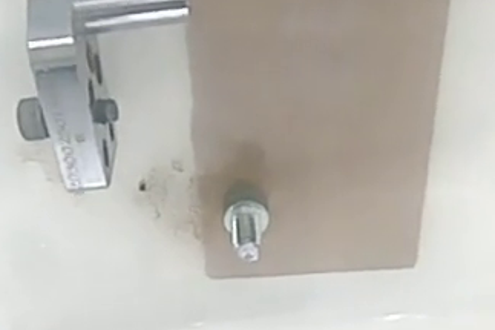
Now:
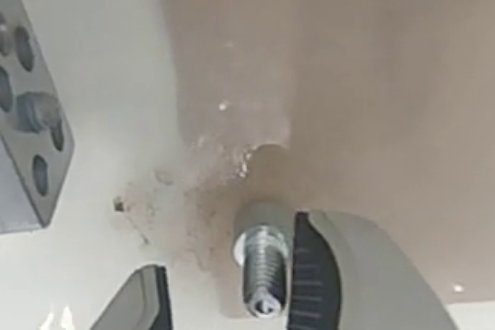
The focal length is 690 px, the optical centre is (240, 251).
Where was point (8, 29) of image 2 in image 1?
[92, 56]
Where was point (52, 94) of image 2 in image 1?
[114, 101]
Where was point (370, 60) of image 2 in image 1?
[321, 90]
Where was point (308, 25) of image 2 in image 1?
[281, 64]
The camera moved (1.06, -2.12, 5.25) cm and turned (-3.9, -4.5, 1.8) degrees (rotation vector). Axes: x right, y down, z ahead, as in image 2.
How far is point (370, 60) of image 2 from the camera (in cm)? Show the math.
Same point in image 1: (321, 90)
Lens distortion: small
Without the rotation = (321, 90) rotated by (3.9, 4.5, -1.8) degrees = (373, 34)
Parallax in y = 34 - 60 = -26 px
Pixels from centre = 34 - 251 = -217 px
Depth = (focal length * move down - pixels from centre * move ahead) / parallax = (690 * (-2.12) - (-217) * 5.25) / (-26) = (-1462.8 - (-1139.25)) / (-26) = -323.55 / (-26) = 12.4 cm
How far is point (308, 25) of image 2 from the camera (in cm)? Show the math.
Same point in image 1: (281, 64)
Lens distortion: small
Without the rotation = (281, 64) rotated by (3.9, 4.5, -1.8) degrees = (330, 9)
Parallax in x = 330 - 308 = 22 px
Pixels from centre = 330 - 240 = 90 px
Depth = (focal length * move right - pixels from centre * move ahead) / parallax = (690 * 1.06 - 90 * 5.25) / 22 = (731.4 - 472.5) / 22 = 258.9 / 22 = 11.8 cm
